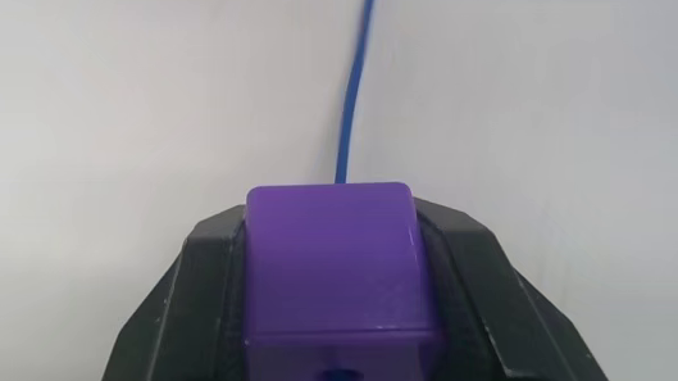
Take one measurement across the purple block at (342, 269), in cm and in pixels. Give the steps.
True span ~ 2.9 cm
Opposite edges: (341, 185), (344, 369)
Span in pixels = sqrt((344 - 341)**2 + (369 - 185)**2) = 184 px
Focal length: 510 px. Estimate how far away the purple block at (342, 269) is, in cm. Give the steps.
Distance = focal length * true span / span in pixels = 510 * 2.9 / 184 = 8.0 cm
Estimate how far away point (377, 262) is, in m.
0.076
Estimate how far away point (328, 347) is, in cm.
7.2
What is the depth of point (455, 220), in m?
0.081
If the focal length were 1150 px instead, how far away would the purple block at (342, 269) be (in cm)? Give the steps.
Distance = focal length * true span / span in pixels = 1150 * 2.9 / 184 = 18.1 cm
